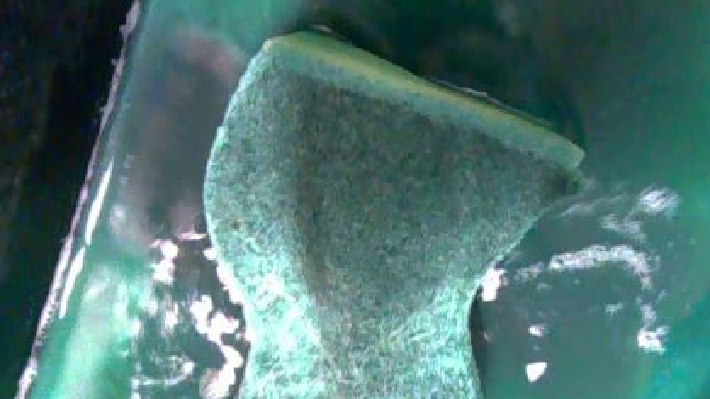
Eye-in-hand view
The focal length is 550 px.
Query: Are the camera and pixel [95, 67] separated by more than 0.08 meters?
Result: yes
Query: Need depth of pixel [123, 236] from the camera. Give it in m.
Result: 0.141 meters.
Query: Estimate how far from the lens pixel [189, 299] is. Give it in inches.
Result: The camera is 5.7 inches from pixel [189, 299].
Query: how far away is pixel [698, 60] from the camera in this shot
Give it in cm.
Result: About 11.5 centimeters from the camera.
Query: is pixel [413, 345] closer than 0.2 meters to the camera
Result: yes
